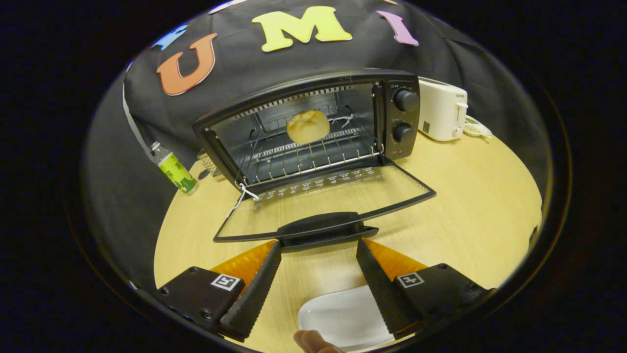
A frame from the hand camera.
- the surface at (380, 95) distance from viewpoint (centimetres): 17
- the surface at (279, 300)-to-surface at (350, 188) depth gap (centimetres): 12
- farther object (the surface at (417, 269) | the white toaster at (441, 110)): white toaster at (441, 110)
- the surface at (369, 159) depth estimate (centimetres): 26
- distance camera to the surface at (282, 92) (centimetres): 15
